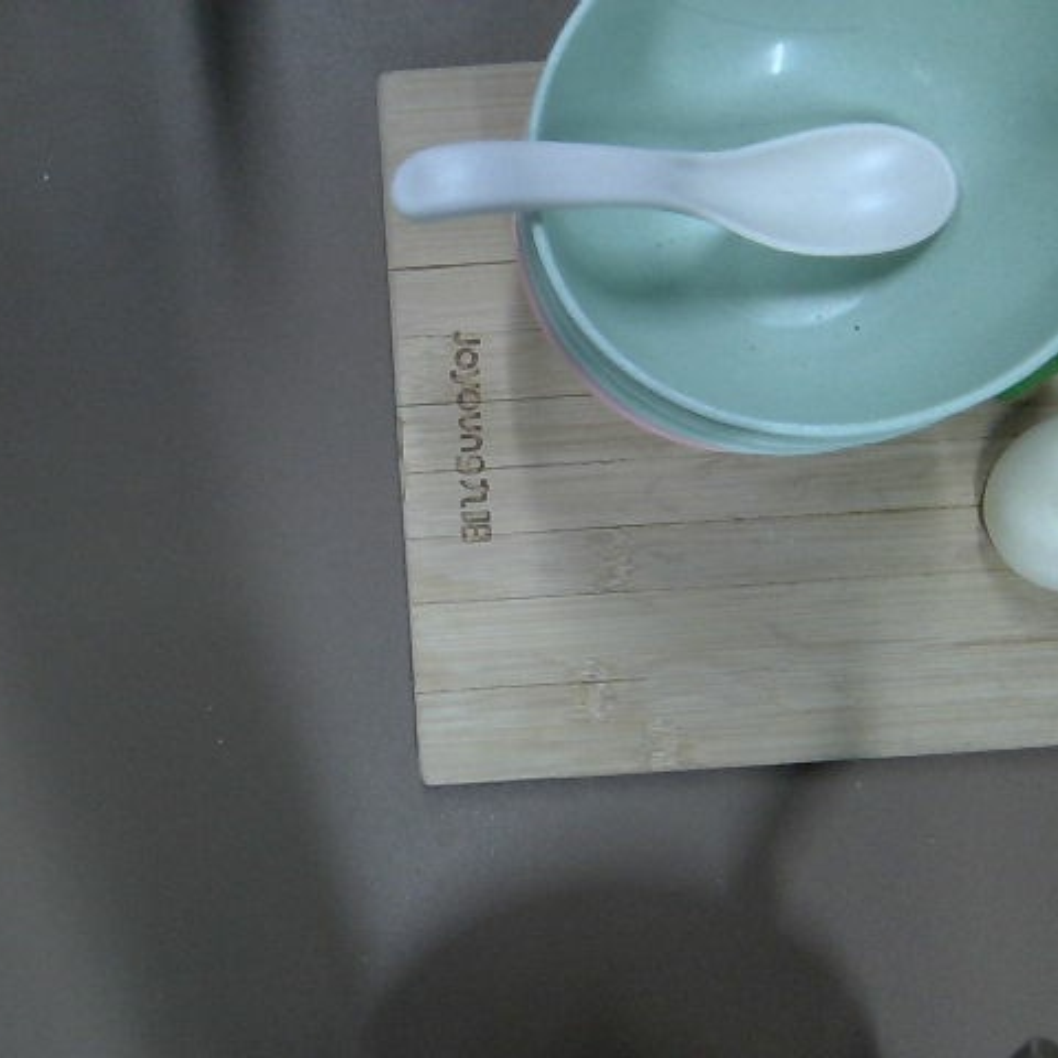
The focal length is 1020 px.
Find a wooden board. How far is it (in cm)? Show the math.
Pixel: (664, 607)
Edges: (403, 497), (991, 463)
Size in pixels = √((991 − 403)² + (497 − 463)²) = 589 px
Physical size ≈ 19.8 cm
Depth = focal length × physical size / size in pixels = 1020 × 19.8 / 589 = 34.3 cm
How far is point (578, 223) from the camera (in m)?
0.268
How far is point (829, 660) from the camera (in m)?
0.350
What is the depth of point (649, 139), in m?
0.275
